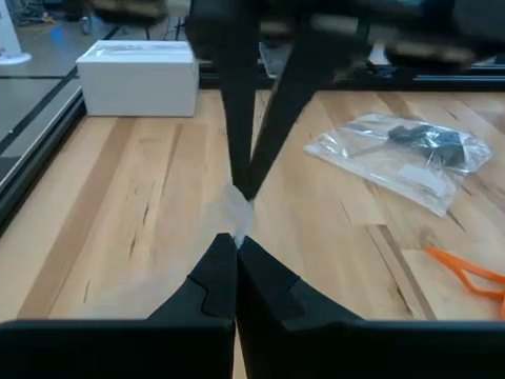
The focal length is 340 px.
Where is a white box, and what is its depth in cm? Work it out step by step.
Location: (140, 78)
Edge pixels: (80, 77), (198, 79)
Size in the image = √((198 − 80)² + (79 − 77)²) = 118 px
Actual size ≈ 16.1 cm
Depth = focal length × actual size ÷ size in the image = 340 × 16.1 ÷ 118 = 46.4 cm
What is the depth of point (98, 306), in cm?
25.5
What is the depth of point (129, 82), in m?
0.465
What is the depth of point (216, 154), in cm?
41.9
